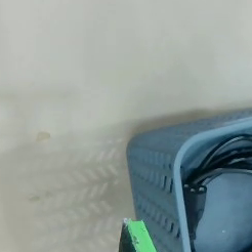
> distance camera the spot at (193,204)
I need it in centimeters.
33.8cm
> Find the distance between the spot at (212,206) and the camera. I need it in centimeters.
35.5cm
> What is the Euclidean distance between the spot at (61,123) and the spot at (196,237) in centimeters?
17.2cm
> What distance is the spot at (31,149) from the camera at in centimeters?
31.8cm
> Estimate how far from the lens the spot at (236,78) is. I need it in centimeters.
34.6cm
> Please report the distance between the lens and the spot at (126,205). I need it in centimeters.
34.3cm
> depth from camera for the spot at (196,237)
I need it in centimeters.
35.2cm
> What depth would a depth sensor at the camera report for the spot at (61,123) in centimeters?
32.8cm
